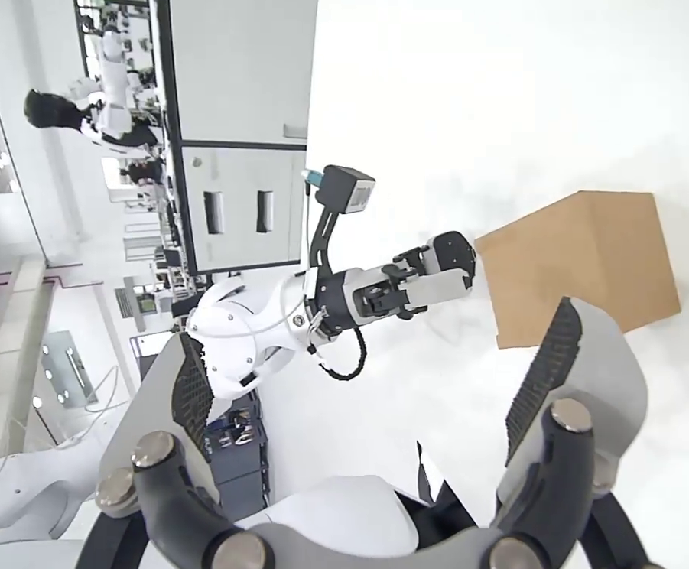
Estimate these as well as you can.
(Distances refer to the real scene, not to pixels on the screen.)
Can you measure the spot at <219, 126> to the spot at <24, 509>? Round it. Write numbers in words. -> Seventy-nine centimetres
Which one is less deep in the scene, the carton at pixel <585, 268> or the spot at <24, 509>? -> The carton at pixel <585, 268>
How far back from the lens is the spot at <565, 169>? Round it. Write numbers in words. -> Twenty-seven centimetres
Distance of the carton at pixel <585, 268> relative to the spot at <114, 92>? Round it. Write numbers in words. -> Two hundred sixteen centimetres
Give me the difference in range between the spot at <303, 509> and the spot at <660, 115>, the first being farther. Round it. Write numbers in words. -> Thirty-two centimetres
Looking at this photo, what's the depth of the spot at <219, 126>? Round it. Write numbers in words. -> Ninety centimetres
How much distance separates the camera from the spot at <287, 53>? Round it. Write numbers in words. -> Eighty-six centimetres
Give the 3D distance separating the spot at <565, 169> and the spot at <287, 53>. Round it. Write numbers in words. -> Seventy-nine centimetres
